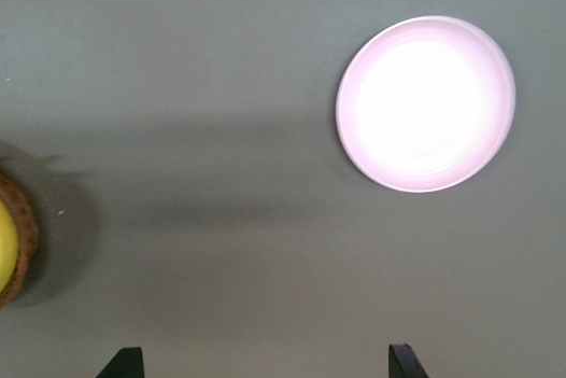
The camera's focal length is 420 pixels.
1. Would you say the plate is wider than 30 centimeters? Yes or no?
no
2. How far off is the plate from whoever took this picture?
48.2 centimeters
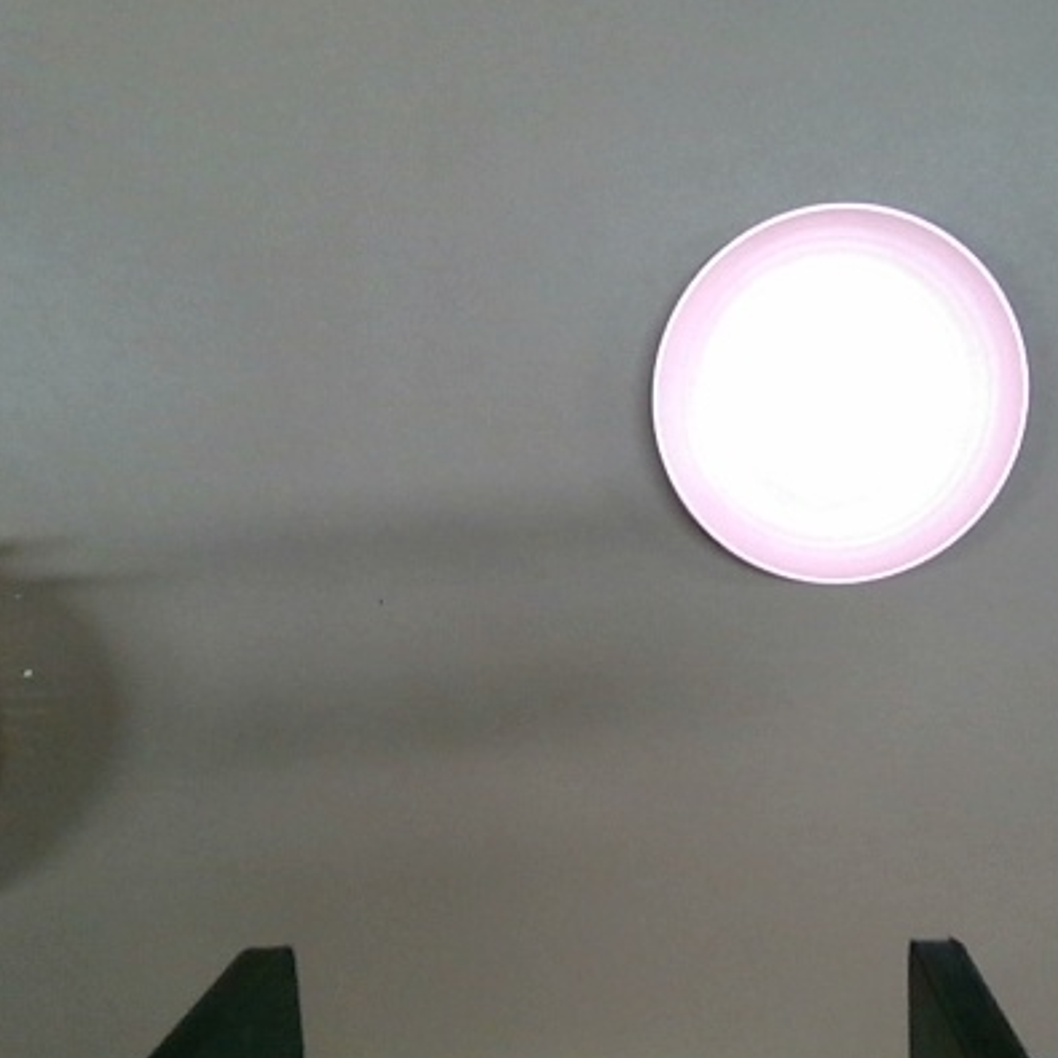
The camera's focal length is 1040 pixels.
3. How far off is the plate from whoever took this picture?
55.2 centimeters
